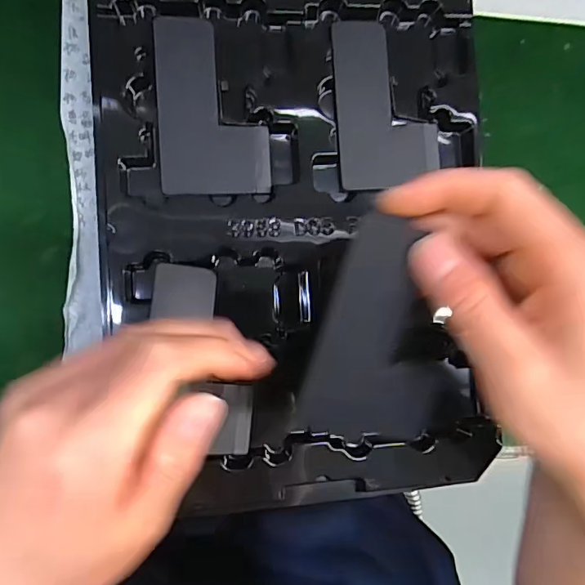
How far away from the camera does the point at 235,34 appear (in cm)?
27.0

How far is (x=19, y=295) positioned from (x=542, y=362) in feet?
0.900

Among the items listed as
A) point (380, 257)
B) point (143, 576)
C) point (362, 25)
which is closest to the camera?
point (380, 257)

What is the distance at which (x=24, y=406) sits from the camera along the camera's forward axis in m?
0.177

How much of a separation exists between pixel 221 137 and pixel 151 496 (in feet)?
0.599

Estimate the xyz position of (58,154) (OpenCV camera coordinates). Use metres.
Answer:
(-0.140, -0.083, 0.295)

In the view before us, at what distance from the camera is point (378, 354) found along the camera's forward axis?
20.5 cm

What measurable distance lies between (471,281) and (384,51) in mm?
167

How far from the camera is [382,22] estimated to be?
0.936ft

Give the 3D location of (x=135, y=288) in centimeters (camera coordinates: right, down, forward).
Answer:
(-8.5, -0.2, 26.7)

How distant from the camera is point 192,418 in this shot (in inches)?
6.88

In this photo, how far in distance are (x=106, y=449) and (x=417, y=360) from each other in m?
0.128

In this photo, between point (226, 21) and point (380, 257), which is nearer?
point (380, 257)

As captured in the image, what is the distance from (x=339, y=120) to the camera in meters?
0.277

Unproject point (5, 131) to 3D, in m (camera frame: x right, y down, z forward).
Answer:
(-0.173, -0.097, 0.296)

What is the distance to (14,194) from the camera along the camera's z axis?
29.5cm

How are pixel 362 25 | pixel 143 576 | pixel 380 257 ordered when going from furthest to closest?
pixel 362 25 > pixel 143 576 > pixel 380 257

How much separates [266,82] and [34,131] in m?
0.144

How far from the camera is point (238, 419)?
10.35 inches

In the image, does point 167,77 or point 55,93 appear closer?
point 167,77

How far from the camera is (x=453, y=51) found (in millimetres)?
287

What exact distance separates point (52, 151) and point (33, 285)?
0.266ft
